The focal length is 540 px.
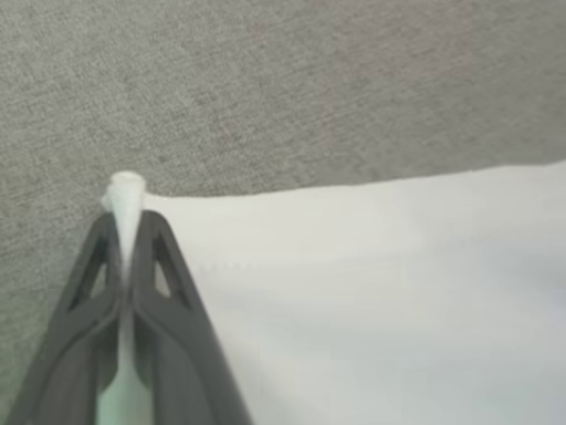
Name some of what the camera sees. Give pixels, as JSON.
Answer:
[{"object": "white sleeve", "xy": [462, 314]}]

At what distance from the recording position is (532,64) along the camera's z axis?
0.175 metres

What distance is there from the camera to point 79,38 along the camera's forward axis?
14.2 cm

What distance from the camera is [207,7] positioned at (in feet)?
0.530

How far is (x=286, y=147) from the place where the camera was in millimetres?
137

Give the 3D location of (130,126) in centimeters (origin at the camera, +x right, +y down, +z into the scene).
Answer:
(-3.7, -2.1, 12.8)

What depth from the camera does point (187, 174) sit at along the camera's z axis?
12.5 cm

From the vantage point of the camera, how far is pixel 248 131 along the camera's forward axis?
13.7 centimetres

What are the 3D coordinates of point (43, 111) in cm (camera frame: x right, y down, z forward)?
(-5.9, -2.6, 12.4)

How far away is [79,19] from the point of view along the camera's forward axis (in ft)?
0.484

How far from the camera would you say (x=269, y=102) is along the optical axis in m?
0.144
